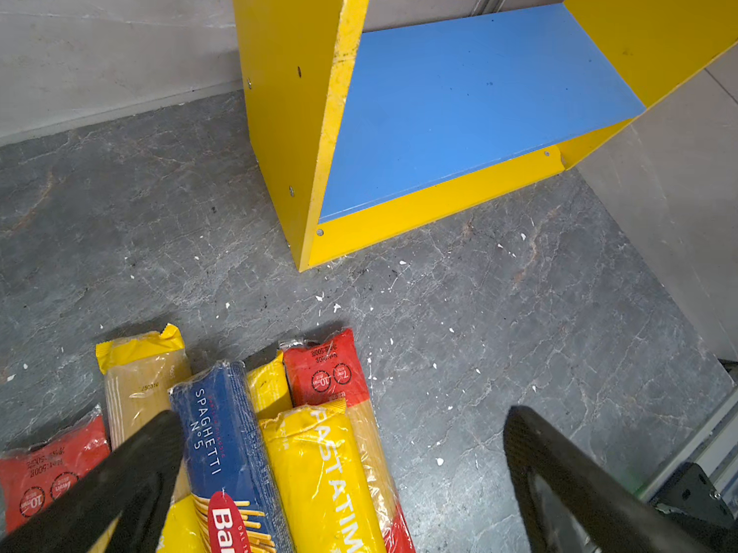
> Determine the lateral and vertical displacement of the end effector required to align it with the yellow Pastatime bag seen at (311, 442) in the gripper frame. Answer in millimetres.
30 to the left / 218 down
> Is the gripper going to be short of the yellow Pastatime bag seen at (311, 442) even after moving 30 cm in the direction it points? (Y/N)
N
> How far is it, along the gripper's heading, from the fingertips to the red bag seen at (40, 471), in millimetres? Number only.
119
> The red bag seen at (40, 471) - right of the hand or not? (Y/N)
N
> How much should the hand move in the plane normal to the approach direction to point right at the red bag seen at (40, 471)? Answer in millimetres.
266 to the left / 214 down
